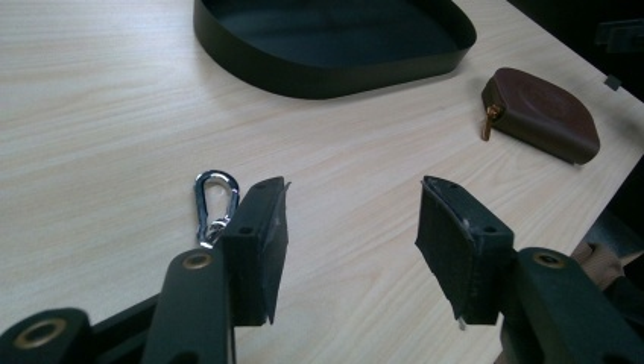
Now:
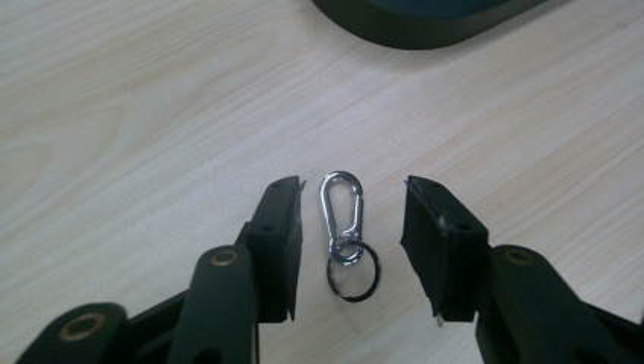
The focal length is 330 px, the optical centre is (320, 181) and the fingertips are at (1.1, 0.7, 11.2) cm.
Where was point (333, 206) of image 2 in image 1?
[207, 201]
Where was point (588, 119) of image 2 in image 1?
[432, 159]
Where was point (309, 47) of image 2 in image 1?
[200, 82]
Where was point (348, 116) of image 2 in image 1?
[231, 134]
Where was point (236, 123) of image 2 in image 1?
[115, 125]
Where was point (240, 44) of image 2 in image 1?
[134, 70]
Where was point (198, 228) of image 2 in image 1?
[39, 214]
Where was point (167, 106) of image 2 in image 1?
[36, 102]
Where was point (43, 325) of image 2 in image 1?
out of view
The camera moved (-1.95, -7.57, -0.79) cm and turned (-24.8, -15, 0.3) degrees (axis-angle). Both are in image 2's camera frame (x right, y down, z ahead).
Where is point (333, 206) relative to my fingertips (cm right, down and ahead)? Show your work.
In image 1: (207, 201)
Lens distortion: small
Without the rotation = (207, 201) rotated by (24.8, 15, -0.3) degrees = (294, 55)
Disparity in y = 55 − 206 = -151 px
Pixels from centre = 55 − 181 = -126 px
Depth = (focal length × move down − pixels from centre × move ahead) ÷ disparity = (330 × (-7.57) − (-126) × (-0.79)) ÷ (-151) = (-2498.1 − 99.54) ÷ (-151) = -2597.64 ÷ (-151) = 17.2 cm
Right of the camera = (x − centre x) × depth ÷ focal length = (333 − 320) × 17.2 ÷ 330 = 0.7 cm
Down from the camera = (y − centre y) × depth ÷ focal length = (206 − 181) × 17.2 ÷ 330 = 1.3 cm
From the fingertips = (right, down, depth) − fingertips = (0.7, 1.3, 17.2) − (1.1, 0.7, 11.2) = (-0.4, 0.6, 6.0) cm
Between the fingers? no
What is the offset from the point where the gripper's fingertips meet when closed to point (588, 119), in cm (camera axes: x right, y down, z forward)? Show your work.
In image 1: (432, 159)
Lens distortion: small
Without the rotation = (432, 159) rotated by (24.8, 15, -0.3) degrees = (569, -18)
Disparity in y = -18 − 119 = -137 px
Pixels from centre = -18 − 181 = -199 px
Depth = (focal length × move down − pixels from centre × move ahead) ÷ disparity = (330 × (-7.57) − (-199) × (-0.79)) ÷ (-137) = (-2498.1 − 157.21) ÷ (-137) = -2655.31 ÷ (-137) = 19.4 cm
Right of the camera ≈ 16.0 cm
Down from the camera ≈ -3.7 cm
From the fingertips = (right, down, depth) − fingertips = (16.0, -3.7, 19.4) − (1.1, 0.7, 11.2) = (14.9, -4.4, 8.2) cm
Between the fingers? no
